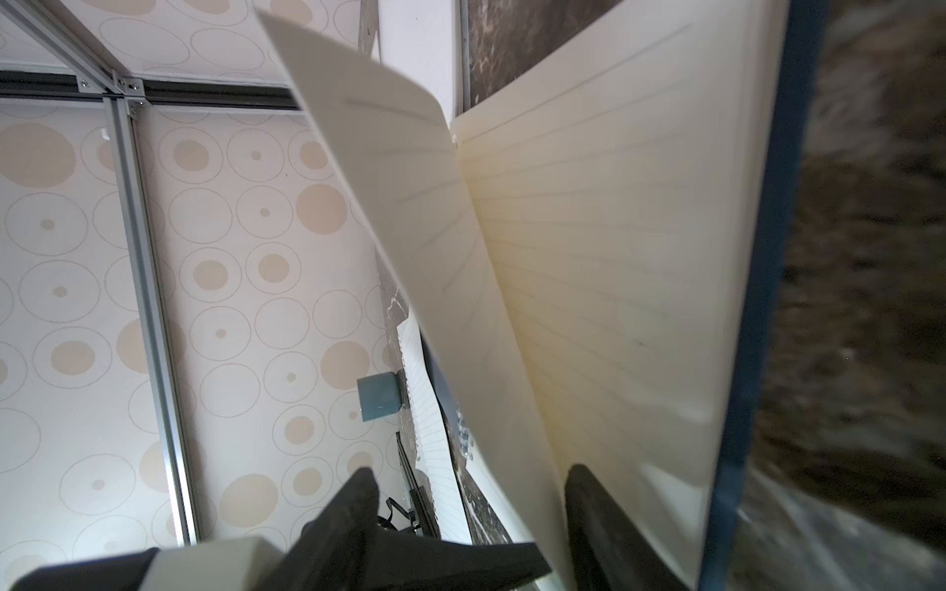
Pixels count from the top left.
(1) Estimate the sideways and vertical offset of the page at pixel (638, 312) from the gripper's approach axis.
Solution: right 1.7 inches, then up 1.7 inches
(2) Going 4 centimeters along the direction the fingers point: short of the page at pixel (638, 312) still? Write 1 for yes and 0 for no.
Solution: 0
